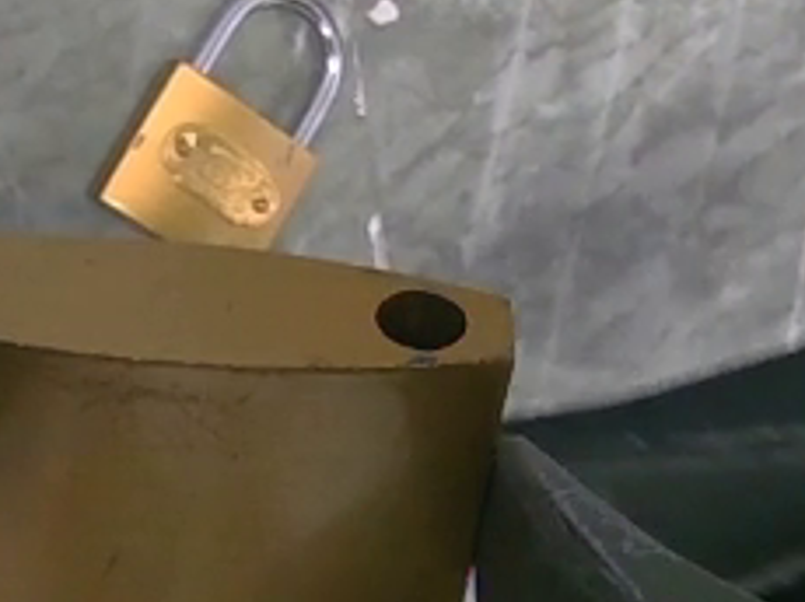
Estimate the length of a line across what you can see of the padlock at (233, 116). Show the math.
Physical span ≈ 3.4 cm
Edges: (169, 78), (313, 164)
Apparent span = √((313 − 169)² + (164 − 78)²) = 168 px
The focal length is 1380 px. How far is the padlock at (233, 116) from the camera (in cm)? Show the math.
Depth = focal length × physical span ÷ apparent span = 1380 × 3.4 ÷ 168 = 27.9 cm
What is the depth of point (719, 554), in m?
0.169
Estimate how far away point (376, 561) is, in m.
0.137
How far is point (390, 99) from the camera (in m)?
0.292
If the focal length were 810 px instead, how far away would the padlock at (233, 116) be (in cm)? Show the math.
Depth = focal length × physical span ÷ apparent span = 810 × 3.4 ÷ 168 = 16.4 cm
